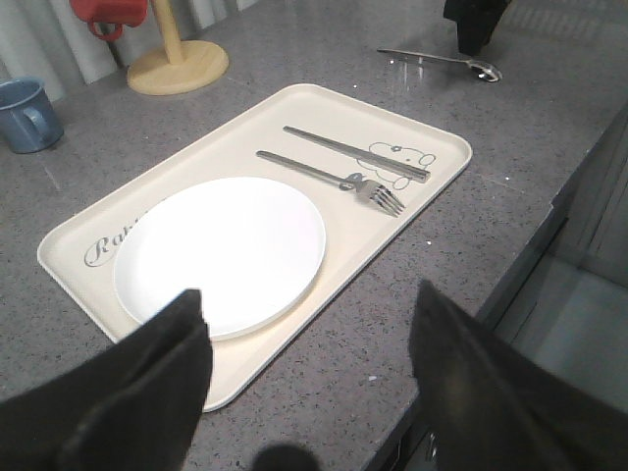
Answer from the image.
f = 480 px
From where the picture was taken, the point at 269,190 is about 47.5 cm away.
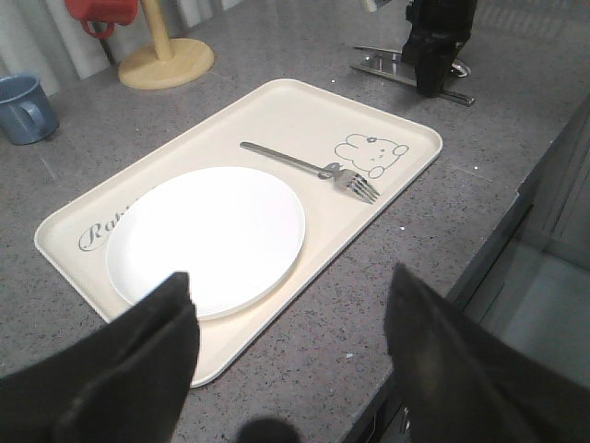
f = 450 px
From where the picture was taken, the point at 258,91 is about 62.2 cm away.
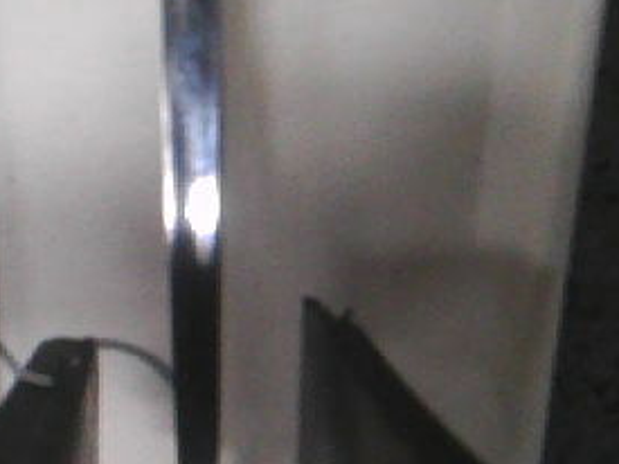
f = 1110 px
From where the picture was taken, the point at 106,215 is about 13.8 cm away.
